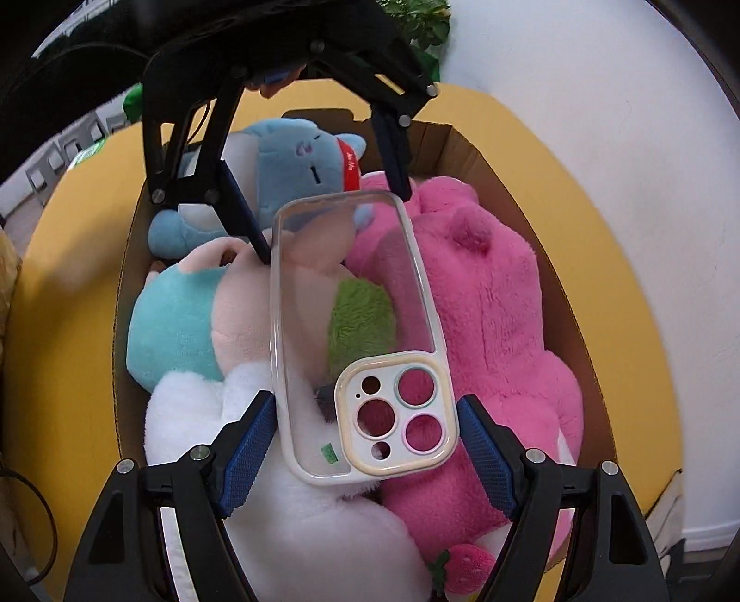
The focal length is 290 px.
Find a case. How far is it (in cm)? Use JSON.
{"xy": [360, 334], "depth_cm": 14.7}
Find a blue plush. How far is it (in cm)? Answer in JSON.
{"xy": [296, 153], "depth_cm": 19.5}
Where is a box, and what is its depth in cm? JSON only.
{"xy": [467, 148], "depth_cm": 26.8}
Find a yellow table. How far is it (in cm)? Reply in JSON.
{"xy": [596, 222], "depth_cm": 43.4}
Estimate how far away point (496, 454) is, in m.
0.07
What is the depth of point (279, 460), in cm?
10.8
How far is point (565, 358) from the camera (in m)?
0.20
